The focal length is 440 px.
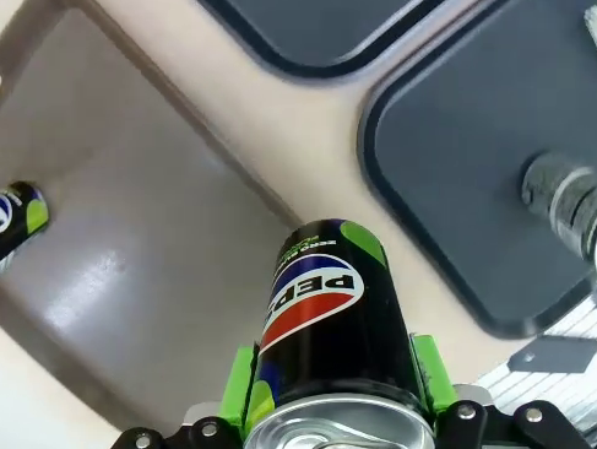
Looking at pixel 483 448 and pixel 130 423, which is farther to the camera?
pixel 130 423

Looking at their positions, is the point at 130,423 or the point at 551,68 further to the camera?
the point at 130,423

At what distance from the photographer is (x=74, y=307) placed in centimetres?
36.2

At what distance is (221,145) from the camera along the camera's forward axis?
30.9 centimetres

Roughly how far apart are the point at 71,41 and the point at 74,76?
2.7cm

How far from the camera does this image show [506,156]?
12.19 inches

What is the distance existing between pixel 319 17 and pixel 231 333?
0.853 feet

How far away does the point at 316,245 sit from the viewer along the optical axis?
0.162 meters

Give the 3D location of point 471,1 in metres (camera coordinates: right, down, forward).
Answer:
(0.120, -0.158, 0.269)

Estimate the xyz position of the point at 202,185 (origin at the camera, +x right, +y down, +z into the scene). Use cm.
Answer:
(-7.0, -2.9, 32.0)

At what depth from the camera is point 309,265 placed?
0.149 m

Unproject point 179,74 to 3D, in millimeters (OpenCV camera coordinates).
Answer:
(-83, -106, 291)

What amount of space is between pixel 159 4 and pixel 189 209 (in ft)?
0.499

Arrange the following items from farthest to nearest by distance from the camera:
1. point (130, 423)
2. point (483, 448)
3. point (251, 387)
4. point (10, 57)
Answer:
1. point (130, 423)
2. point (10, 57)
3. point (251, 387)
4. point (483, 448)

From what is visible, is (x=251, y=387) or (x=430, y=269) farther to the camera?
(x=430, y=269)

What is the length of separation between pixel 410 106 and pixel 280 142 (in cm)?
9.5

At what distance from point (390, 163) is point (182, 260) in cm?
17.7

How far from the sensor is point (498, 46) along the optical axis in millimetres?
279

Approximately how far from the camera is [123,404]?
401 mm

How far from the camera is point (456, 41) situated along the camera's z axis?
0.279 meters

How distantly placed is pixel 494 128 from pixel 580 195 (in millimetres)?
91

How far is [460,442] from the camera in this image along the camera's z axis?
81 mm

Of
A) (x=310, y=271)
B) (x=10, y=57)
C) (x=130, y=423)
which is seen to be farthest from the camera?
(x=130, y=423)
